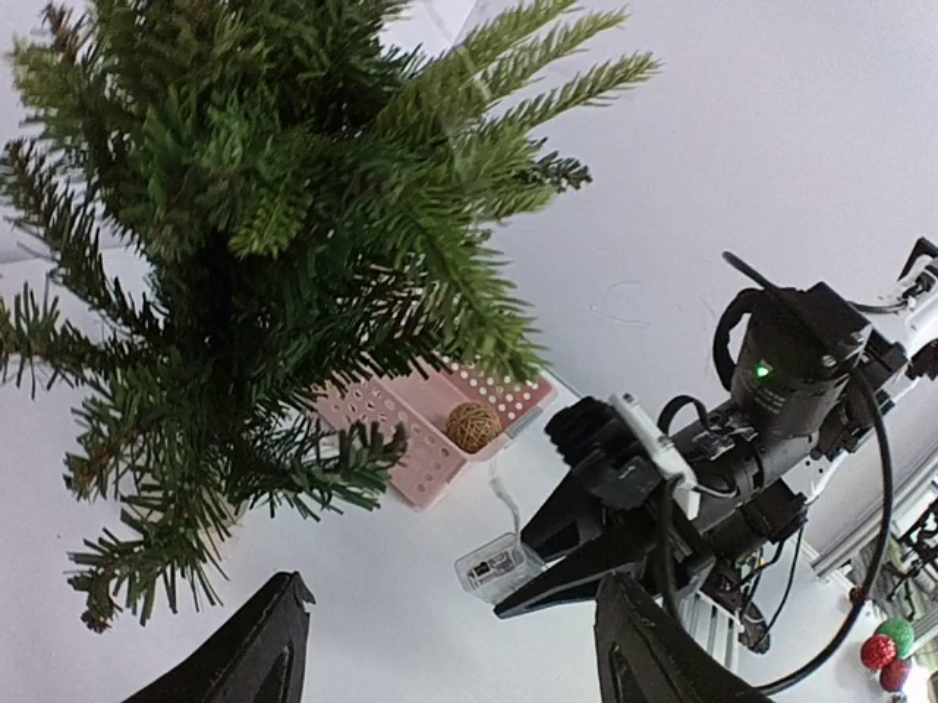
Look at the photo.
lateral correction for the twine ball @ (474, 423) (mm; use signs: + is right): +17
forward fingertip travel left to the twine ball @ (474, 423) (mm): 343
